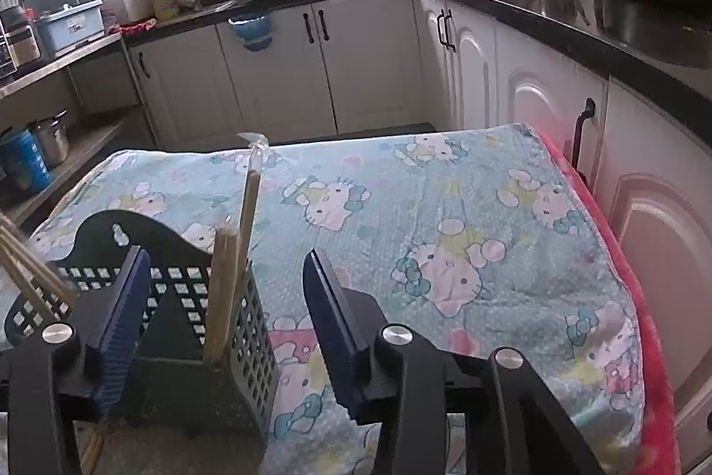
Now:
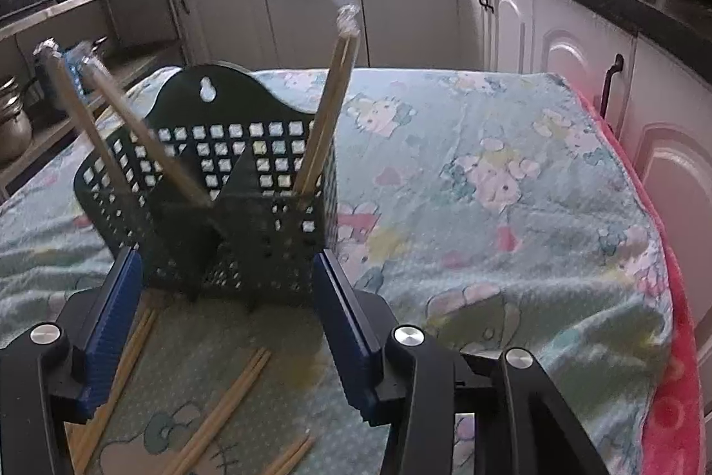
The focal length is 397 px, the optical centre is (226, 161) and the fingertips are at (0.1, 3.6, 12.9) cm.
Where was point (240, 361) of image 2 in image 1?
out of view
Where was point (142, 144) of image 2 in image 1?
[55, 292]
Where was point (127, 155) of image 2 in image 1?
[48, 300]
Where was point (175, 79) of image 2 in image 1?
[86, 222]
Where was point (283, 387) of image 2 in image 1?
out of view
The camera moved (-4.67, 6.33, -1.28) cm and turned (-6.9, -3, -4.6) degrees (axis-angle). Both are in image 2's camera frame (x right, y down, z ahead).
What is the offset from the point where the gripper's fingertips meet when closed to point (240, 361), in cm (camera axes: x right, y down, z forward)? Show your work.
Match in image 1: out of view, so can't triangulate
Depth ≈ 24.3 cm
Right of the camera ≈ 1.0 cm
Down from the camera ≈ 13.5 cm
From the fingertips = (right, down, depth) - fingertips = (1.0, 13.5, 24.3) - (0.1, 3.6, 12.9) = (0.9, 9.9, 11.4) cm
Is that point where the fingertips would close? no
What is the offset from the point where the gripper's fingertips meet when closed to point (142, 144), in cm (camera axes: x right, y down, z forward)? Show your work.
Match in image 1: (55, 292)
Lens distortion: too large to triangulate
Depth ≈ 26.2 cm
Right of the camera ≈ -5.7 cm
Down from the camera ≈ -1.2 cm
From the fingertips = (right, down, depth) - fingertips = (-5.7, -1.2, 26.2) - (0.1, 3.6, 12.9) = (-5.8, -4.8, 13.3) cm
Is that point where the fingertips would close? no
